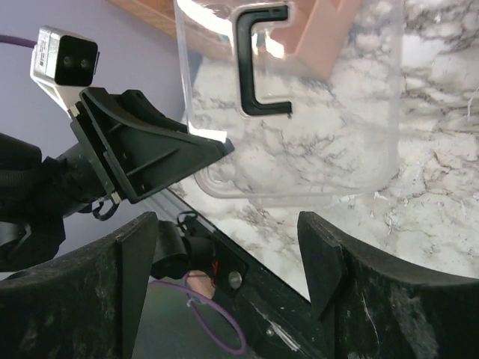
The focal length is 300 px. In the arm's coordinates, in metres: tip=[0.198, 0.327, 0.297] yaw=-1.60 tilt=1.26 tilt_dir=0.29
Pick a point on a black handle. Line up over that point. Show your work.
Black handle: pixel (250, 16)
Going straight down, the gripper lands at: (398, 237)
Offset right in the image ≈ -0.010 m
Offset up in the image ≈ 0.153 m
Image right, in the arm's axes = (cos(yaw), sin(yaw)) = (cos(-1.60), sin(-1.60)) = (-0.029, -1.000)
Image up, in the arm's axes = (-sin(yaw), cos(yaw)) = (1.000, -0.029)
Move = offset right * image right + offset up * image up = -0.010 * (-0.029, -1.000) + 0.153 * (1.000, -0.029) = (0.153, 0.006) m
New position = tip + move = (0.198, 0.327) + (0.153, 0.006) = (0.351, 0.333) m
Length of the move = sqrt(0.153^2 + 0.006^2) = 0.153 m
Lined up before moving (within 0.02 m)? 0.153 >= 0.02, so no
